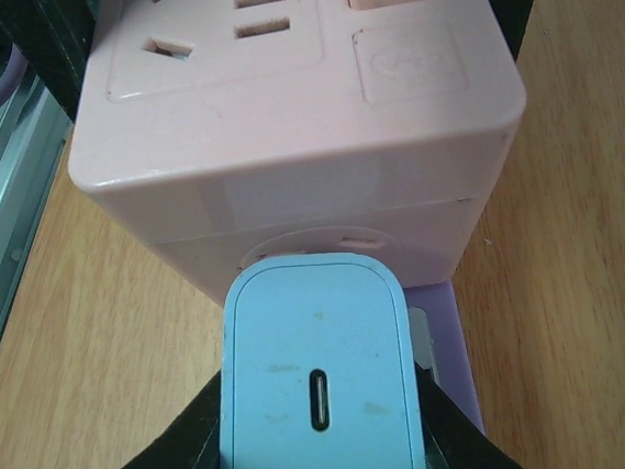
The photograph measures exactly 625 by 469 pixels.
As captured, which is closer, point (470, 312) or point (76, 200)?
point (470, 312)

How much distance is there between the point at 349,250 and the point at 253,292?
0.021m

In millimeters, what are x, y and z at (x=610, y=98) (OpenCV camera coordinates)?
(109, -50, 154)

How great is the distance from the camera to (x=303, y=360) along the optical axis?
62mm

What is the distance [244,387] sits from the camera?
0.061 metres

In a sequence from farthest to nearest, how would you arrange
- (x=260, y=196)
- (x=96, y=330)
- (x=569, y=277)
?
1. (x=96, y=330)
2. (x=569, y=277)
3. (x=260, y=196)

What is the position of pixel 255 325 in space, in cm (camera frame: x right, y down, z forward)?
(-0.8, 1.3, 6.4)

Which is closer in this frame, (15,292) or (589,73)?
(589,73)

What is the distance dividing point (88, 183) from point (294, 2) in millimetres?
39

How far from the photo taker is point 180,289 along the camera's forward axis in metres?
0.155

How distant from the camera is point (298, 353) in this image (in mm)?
62

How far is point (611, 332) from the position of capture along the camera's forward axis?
4.89 inches

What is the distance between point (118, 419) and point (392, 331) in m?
0.118

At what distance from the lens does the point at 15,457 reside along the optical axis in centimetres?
14.2

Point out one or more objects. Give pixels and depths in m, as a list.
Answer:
- light blue plug [321,386]: 0.062 m

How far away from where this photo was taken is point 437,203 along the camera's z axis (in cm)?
6.5

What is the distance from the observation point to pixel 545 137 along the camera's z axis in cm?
15.3

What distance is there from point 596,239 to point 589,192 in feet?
0.056
